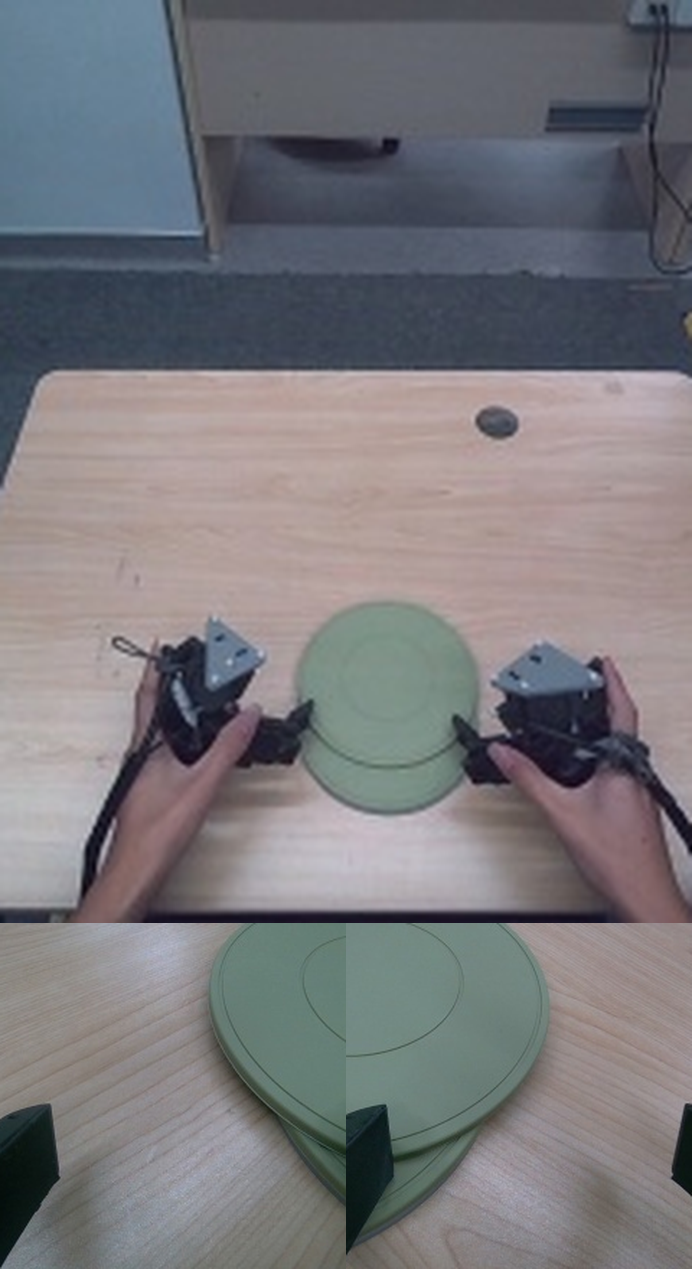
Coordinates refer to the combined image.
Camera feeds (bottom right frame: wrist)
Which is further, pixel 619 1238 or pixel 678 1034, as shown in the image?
pixel 678 1034

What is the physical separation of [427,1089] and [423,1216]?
0.043 meters

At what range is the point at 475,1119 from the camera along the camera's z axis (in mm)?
107

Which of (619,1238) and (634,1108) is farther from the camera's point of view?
(634,1108)

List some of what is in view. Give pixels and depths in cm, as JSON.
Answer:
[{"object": "top plate", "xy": [358, 1015], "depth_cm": 10.9}]

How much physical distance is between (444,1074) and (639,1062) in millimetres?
98

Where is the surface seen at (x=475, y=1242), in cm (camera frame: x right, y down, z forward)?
(-1.5, 4.9, 10.4)

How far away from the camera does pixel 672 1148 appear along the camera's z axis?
0.136 metres

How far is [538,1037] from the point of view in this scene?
0.124 metres

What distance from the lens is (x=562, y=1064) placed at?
0.477 feet

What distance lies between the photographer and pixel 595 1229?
0.373 feet

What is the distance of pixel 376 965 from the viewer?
127mm

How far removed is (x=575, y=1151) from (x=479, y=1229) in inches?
1.88

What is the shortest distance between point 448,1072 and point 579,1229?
72mm

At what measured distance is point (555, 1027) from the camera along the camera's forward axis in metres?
0.156

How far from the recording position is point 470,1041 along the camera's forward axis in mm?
114

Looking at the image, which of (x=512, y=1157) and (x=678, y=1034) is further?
(x=678, y=1034)

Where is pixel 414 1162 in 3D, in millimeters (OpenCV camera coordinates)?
(-32, 20, 94)
